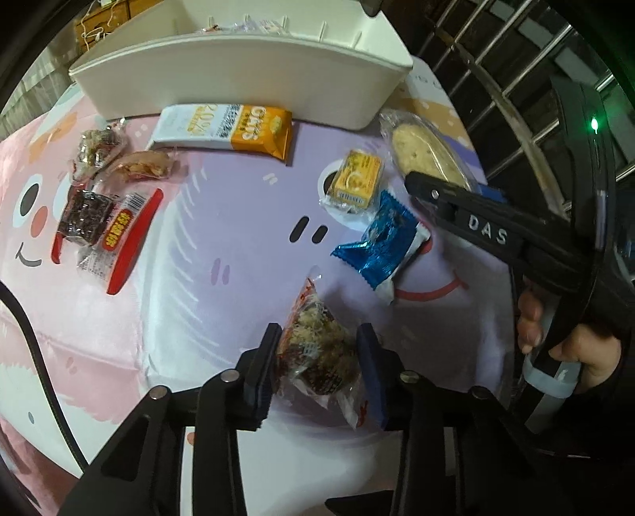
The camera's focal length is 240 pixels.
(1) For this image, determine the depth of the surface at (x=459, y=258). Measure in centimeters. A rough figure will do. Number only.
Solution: 19
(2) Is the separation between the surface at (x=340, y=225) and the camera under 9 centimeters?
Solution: No
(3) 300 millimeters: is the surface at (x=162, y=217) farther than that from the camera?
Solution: No
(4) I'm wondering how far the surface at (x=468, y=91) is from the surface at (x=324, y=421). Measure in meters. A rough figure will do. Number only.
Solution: 0.58
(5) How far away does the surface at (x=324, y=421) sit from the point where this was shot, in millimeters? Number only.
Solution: 138
